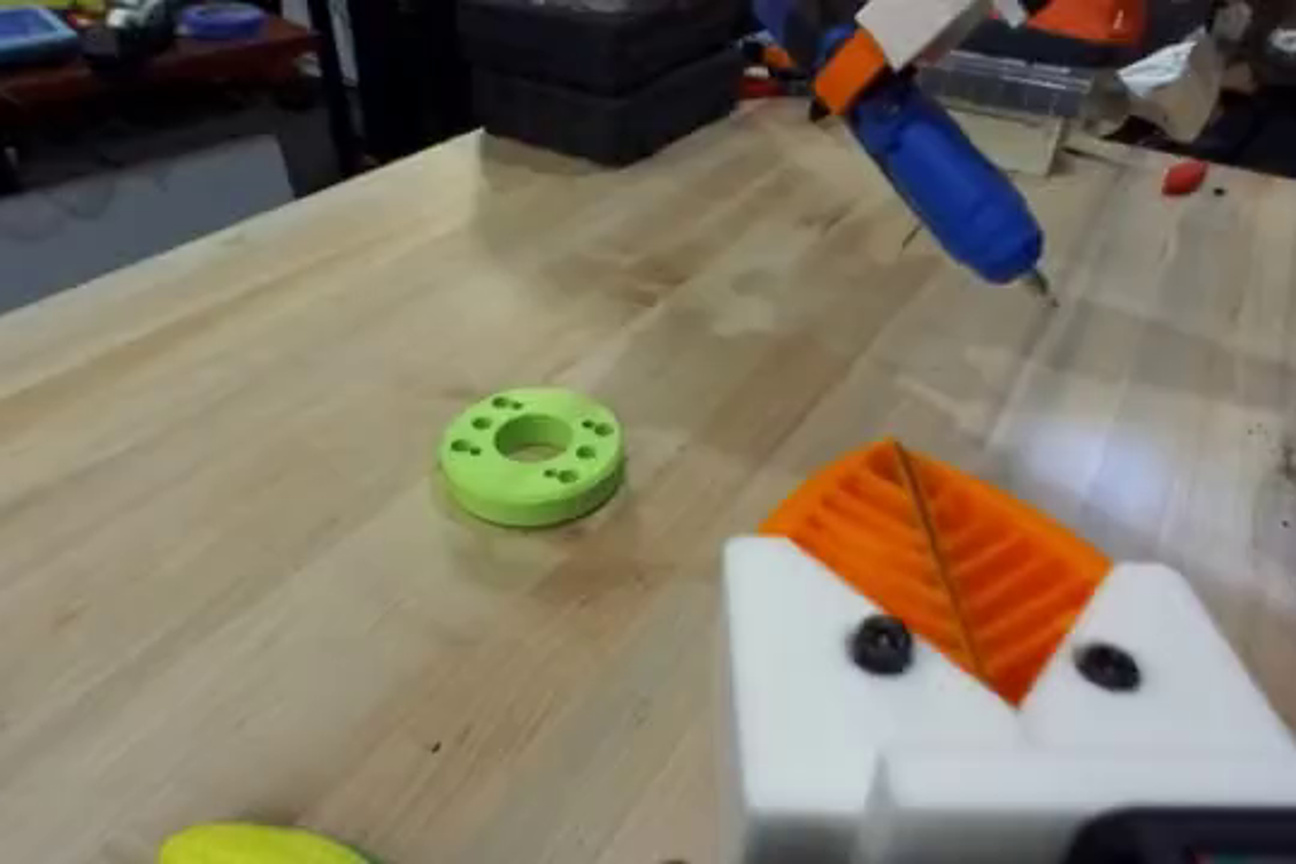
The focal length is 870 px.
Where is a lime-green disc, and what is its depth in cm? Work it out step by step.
Pixel: (534, 454)
Endpoints: (438, 458), (622, 458)
Size in the image = 622 - 438 = 184 px
Real size ≈ 8.8 cm
Depth = focal length × real size / size in the image = 870 × 8.8 / 184 = 41.6 cm
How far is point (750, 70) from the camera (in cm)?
96.0
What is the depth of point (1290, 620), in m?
0.388
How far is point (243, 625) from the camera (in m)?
0.358
